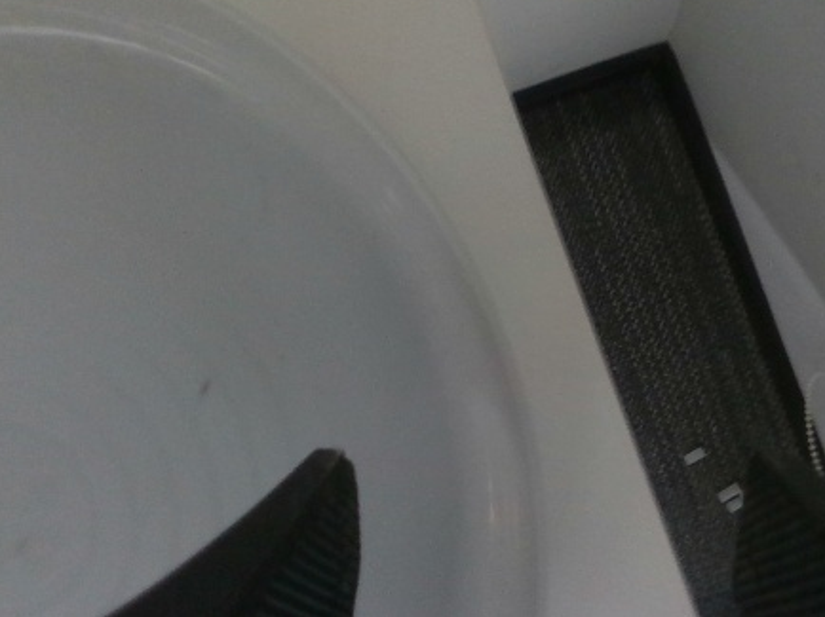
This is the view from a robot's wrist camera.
Input: How far should the hand move laterally to line up with the grey bowl at (120,321)? Give it in centimetres.
Output: left: 8 cm
Input: how far do the fingers have to go forward to get to the grey bowl at (120,321)
Give it in centimetres.
Output: around 5 cm
